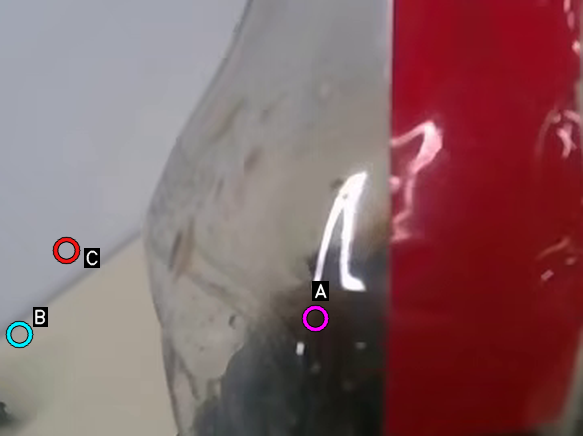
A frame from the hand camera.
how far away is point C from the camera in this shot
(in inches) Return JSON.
{"result_in": 20.5}
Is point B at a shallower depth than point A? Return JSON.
{"result": false}
